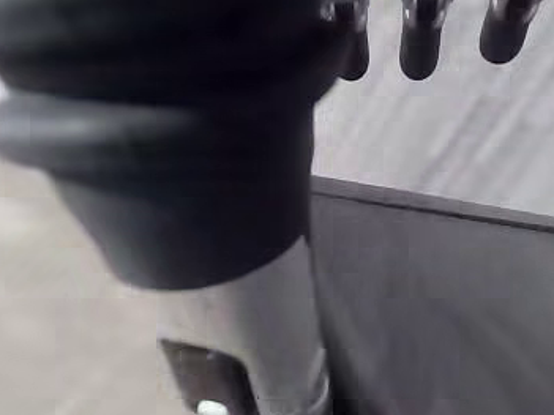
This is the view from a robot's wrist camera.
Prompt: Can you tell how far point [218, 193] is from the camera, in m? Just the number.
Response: 0.062

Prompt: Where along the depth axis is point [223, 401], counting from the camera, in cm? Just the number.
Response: 8.6

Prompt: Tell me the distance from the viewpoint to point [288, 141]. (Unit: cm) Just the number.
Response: 6.3

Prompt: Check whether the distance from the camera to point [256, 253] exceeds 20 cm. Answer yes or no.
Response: No.

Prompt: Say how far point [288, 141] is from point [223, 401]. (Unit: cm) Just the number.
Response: 4.9

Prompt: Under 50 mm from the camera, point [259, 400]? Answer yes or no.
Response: No.

